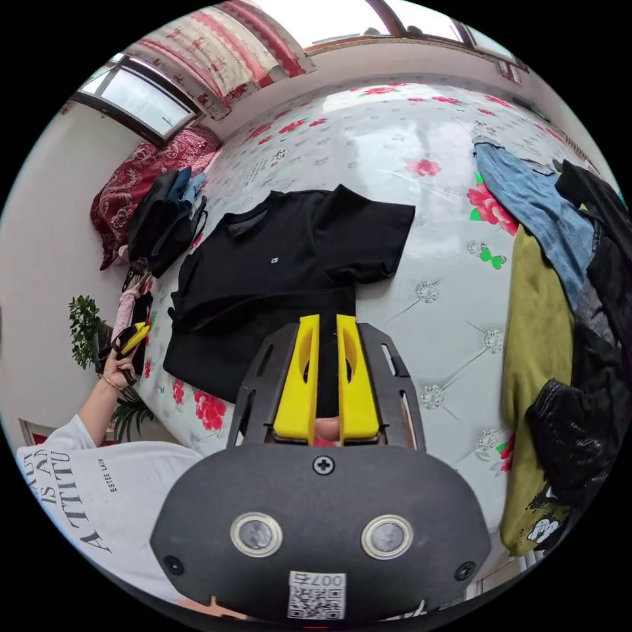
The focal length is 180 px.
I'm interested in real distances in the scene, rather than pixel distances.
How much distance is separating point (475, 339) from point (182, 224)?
0.896 m

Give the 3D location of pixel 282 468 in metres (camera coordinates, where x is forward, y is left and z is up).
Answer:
(0.043, 0.010, -0.042)

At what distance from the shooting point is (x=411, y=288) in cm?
24.7

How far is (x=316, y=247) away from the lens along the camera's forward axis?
325mm

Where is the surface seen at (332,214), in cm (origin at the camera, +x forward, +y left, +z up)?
(32.4, -3.0, 20.9)

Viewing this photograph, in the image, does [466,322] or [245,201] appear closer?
[466,322]

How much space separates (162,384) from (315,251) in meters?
0.656

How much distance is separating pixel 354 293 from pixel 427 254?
0.133 meters

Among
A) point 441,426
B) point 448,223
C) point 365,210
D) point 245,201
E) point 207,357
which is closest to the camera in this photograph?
point 441,426

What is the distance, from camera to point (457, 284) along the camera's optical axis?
0.219 metres

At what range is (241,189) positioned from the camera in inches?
21.62

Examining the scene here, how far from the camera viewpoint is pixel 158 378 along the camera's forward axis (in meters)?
0.506

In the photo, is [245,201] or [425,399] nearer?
[425,399]

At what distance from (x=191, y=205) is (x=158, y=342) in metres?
0.536

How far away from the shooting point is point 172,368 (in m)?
0.438

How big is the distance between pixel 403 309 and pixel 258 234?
0.370m

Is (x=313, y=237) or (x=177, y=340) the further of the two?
(x=177, y=340)

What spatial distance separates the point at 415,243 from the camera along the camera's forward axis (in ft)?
0.846

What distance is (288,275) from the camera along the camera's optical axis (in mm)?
336

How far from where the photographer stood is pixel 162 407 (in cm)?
46.0

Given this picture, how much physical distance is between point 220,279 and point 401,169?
1.652ft

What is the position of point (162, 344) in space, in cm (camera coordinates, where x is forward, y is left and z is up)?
(53.5, 56.9, -8.2)

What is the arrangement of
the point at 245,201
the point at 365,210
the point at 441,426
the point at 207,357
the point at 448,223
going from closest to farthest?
the point at 441,426
the point at 448,223
the point at 365,210
the point at 207,357
the point at 245,201
